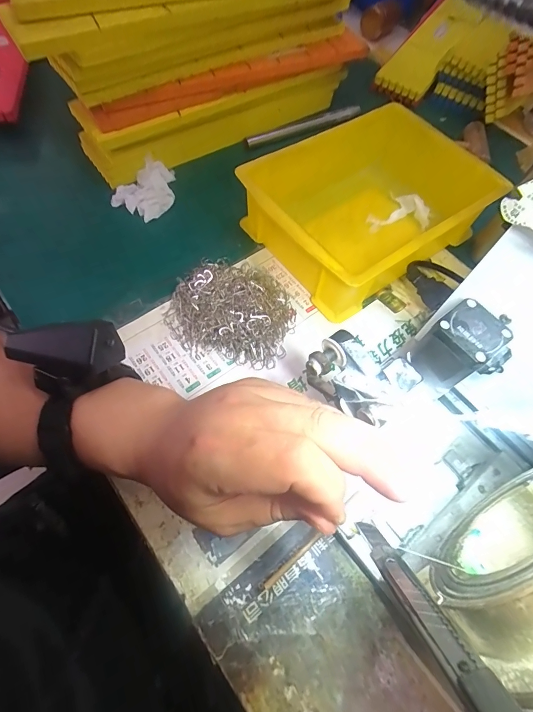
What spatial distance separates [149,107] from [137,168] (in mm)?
66

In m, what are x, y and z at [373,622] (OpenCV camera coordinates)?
(0.077, 0.191, 0.260)

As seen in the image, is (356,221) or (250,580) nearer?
(250,580)

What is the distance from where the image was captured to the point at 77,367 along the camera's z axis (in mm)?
224

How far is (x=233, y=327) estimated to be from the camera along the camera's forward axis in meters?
0.348

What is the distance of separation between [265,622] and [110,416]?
0.181 m

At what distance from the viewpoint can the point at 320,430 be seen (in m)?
0.162

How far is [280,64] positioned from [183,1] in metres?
0.141

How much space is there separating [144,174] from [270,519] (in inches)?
16.36

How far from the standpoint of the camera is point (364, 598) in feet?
0.874

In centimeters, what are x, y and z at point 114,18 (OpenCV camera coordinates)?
(-13.7, -30.4, 32.8)

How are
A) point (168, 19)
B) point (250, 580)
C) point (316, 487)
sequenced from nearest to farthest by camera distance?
1. point (316, 487)
2. point (250, 580)
3. point (168, 19)

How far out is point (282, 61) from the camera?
0.443 meters

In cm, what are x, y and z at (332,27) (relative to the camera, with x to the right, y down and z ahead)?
(8.3, -41.4, 45.8)

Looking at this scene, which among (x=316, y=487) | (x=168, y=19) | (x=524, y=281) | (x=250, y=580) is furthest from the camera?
(x=168, y=19)

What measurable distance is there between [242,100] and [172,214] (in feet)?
0.554

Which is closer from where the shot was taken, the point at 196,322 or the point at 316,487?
the point at 316,487

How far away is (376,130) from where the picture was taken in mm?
425

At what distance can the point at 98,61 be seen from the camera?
334mm

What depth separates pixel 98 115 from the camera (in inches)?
14.89

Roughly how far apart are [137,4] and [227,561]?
482 mm

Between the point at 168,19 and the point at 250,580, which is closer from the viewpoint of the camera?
the point at 250,580

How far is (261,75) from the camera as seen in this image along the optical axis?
434mm
